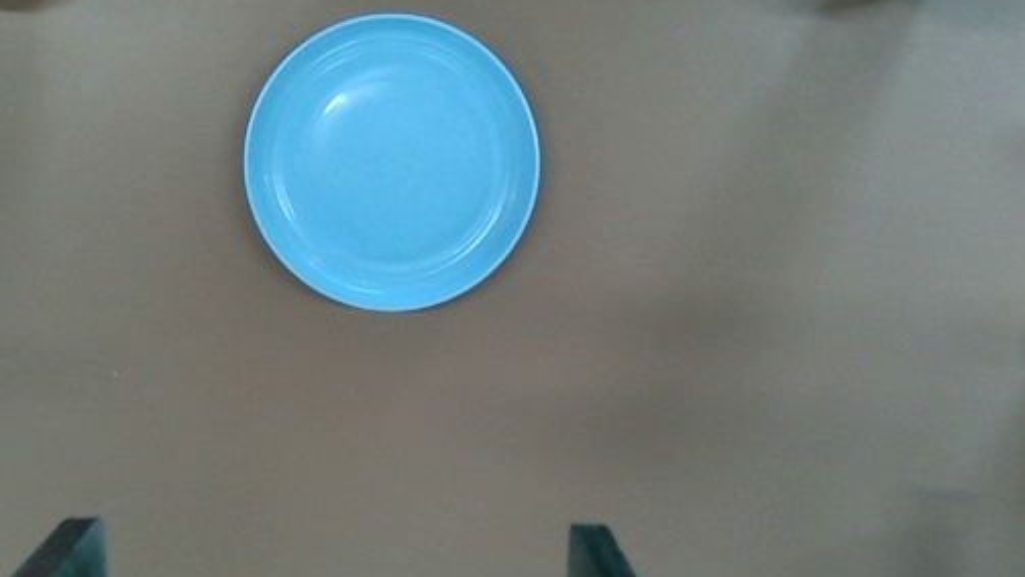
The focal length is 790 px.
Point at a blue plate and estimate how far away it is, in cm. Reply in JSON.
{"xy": [394, 149], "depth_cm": 54.7}
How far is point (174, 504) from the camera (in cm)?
59.9
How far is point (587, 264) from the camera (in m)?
0.562
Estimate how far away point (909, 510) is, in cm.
58.7
